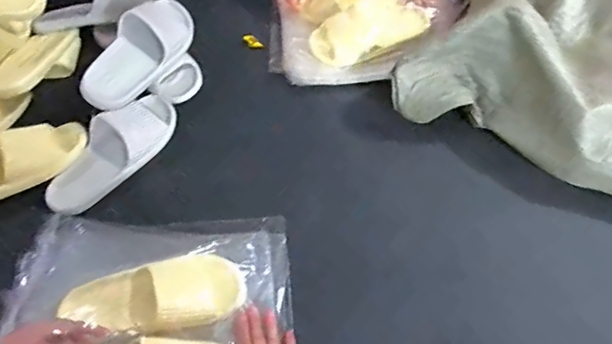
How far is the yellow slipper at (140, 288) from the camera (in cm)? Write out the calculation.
Edge pixels: (56, 317), (244, 279)
Physical span across the view ≈ 27.7 cm
Span in the image = √((244 - 56)² + (317 - 279)²) = 192 px
Focal length ≈ 450 px
Depth = focal length × physical span / span in the image = 450 × 27.7 / 192 = 64.9 cm
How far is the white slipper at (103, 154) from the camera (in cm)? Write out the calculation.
Edge pixels: (44, 200), (169, 101)
Physical span across the view ≈ 27.7 cm
Span in the image = √((169 - 44)² + (200 - 101)²) = 159 px
Depth = focal length × physical span / span in the image = 450 × 27.7 / 159 = 78.4 cm
